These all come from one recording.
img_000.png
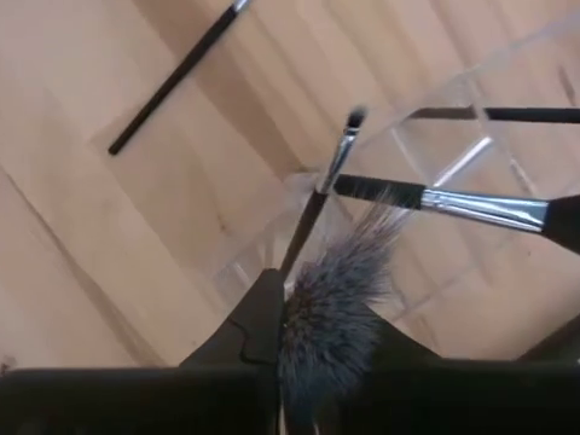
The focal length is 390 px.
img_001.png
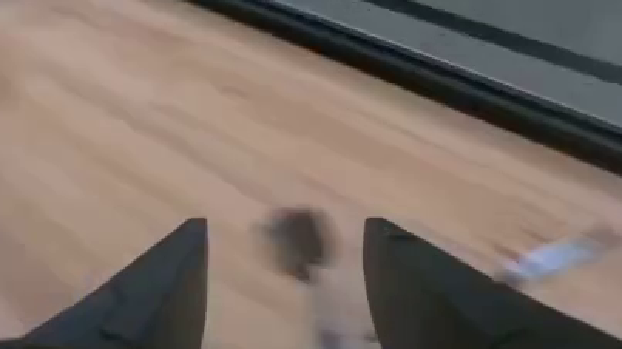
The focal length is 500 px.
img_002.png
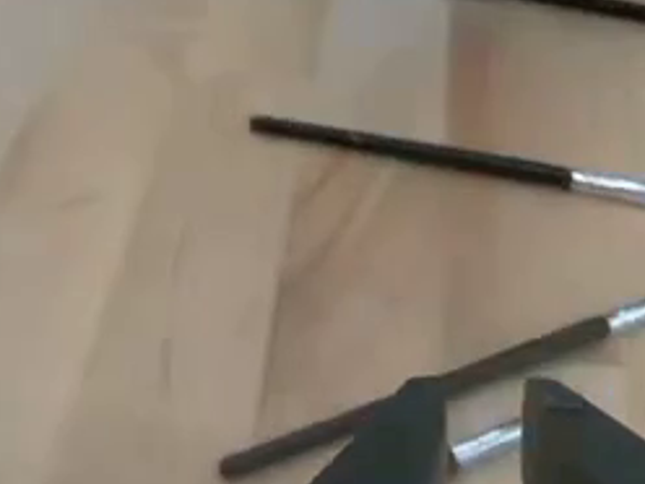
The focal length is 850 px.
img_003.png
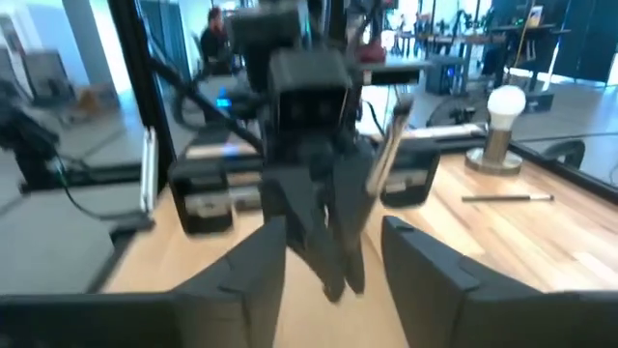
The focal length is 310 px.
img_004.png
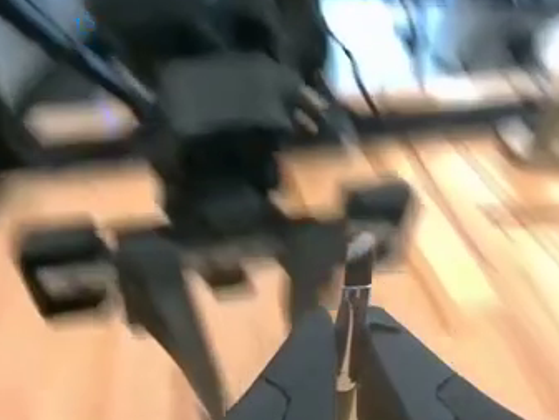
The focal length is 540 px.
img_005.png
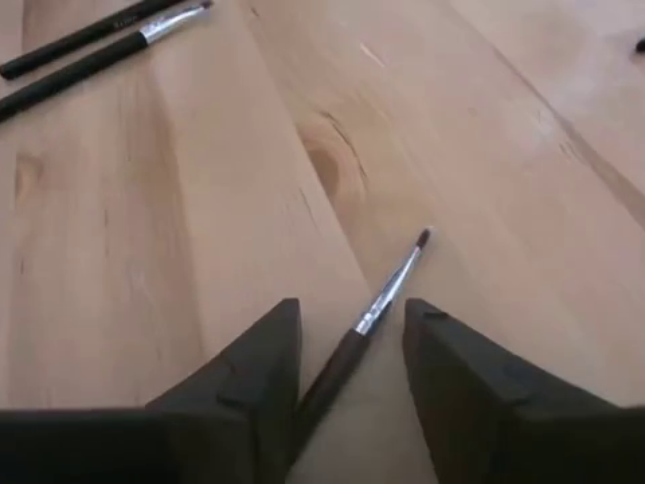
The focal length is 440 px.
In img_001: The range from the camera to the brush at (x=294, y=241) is 31 cm.
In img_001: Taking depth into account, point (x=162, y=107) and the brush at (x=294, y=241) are 15 cm apart.
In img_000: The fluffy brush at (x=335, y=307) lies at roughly 8 cm from the camera.
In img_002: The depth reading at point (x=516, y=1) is 32 cm.
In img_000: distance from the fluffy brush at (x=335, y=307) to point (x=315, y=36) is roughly 19 cm
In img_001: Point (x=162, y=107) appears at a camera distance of 37 cm.
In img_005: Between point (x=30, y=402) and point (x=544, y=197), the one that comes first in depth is point (x=30, y=402).
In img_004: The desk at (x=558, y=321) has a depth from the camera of 42 cm.
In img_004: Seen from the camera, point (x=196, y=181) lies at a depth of 24 cm.
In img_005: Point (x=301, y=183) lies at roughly 13 cm from the camera.
